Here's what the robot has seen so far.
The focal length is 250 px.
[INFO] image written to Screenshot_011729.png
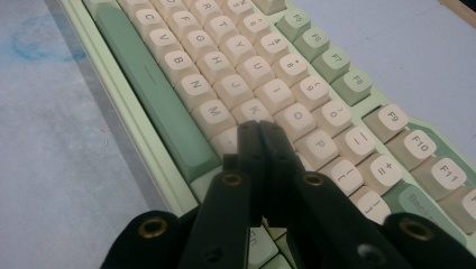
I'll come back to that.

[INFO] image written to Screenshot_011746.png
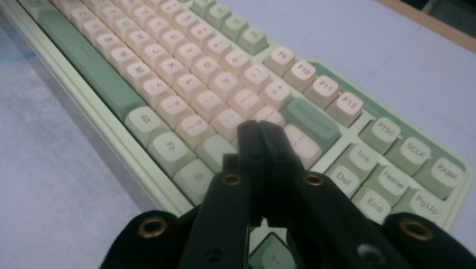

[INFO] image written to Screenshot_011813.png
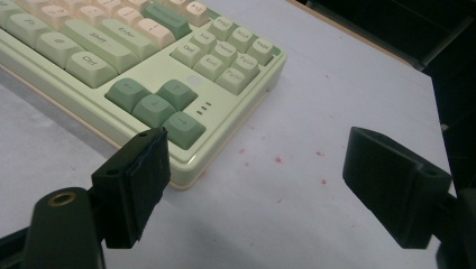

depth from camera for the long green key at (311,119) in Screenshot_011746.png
0.15m
